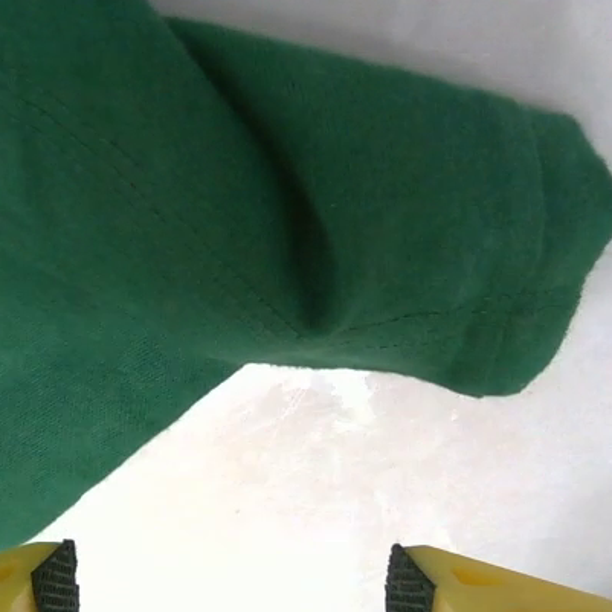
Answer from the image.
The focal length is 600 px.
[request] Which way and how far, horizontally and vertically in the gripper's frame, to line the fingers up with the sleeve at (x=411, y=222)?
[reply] 2.5 centimeters right, 5.1 centimeters up
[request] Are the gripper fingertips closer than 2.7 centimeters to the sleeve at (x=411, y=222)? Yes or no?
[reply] no
